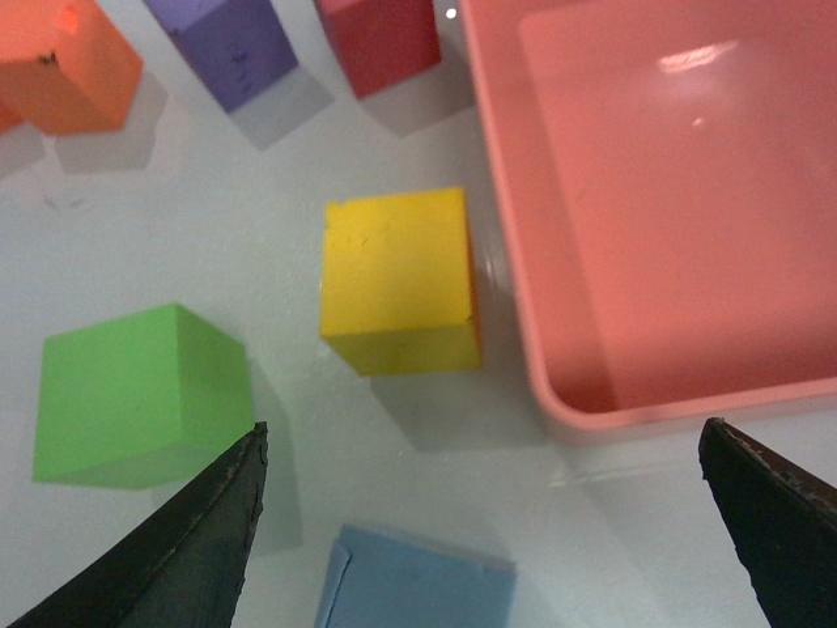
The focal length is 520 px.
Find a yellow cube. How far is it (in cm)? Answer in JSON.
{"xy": [396, 278], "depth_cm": 20.7}
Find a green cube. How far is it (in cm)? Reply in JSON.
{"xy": [137, 391], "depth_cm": 20.5}
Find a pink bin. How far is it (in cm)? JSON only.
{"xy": [529, 327], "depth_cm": 14.6}
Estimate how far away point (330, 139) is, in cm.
32.2
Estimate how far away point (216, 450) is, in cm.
22.0
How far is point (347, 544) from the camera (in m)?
0.175
